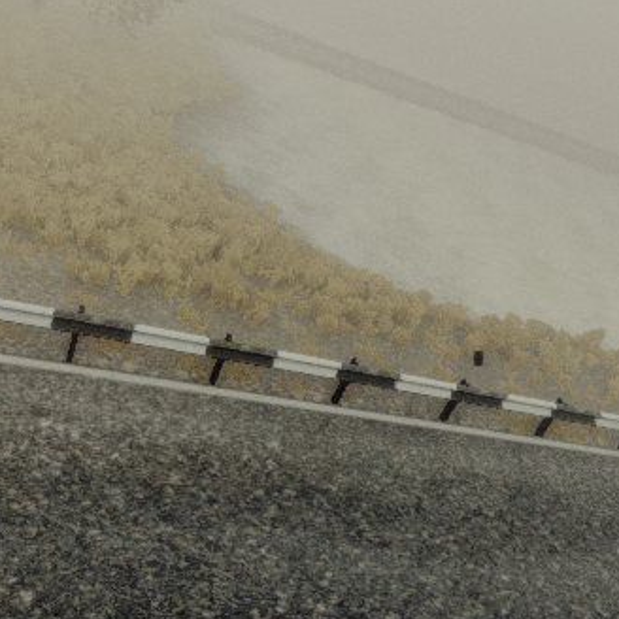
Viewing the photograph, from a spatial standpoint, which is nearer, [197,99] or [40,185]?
[40,185]

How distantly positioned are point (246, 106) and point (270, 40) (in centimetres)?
1477

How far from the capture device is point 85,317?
7.84 meters

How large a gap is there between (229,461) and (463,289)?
10486 mm

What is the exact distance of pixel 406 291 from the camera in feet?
45.2

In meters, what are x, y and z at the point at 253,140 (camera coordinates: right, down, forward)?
(-1.89, -5.82, 20.01)

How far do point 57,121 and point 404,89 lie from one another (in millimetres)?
28461

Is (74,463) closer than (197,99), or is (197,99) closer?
(74,463)

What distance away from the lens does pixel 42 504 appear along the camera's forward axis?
6468mm

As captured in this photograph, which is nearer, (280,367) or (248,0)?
(280,367)

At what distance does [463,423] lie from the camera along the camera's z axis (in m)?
10.7

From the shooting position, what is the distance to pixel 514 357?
13.2m

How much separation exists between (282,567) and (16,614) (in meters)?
2.60

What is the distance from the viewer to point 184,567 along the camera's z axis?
6503 millimetres

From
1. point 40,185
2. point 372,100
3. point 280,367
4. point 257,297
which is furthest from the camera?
point 372,100

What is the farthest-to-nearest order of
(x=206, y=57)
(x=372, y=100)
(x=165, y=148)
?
(x=372, y=100), (x=206, y=57), (x=165, y=148)

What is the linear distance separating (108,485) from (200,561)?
4.28 feet

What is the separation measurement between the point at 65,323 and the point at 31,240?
3381 millimetres

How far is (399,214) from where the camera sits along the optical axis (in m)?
19.8

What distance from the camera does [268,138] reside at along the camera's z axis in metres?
20.8

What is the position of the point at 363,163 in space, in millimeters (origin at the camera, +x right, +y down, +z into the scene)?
(2102, -5783, 22956)

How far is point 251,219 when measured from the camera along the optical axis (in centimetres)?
1418

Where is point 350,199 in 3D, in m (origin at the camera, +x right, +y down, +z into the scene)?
(1.31, -3.63, 19.12)
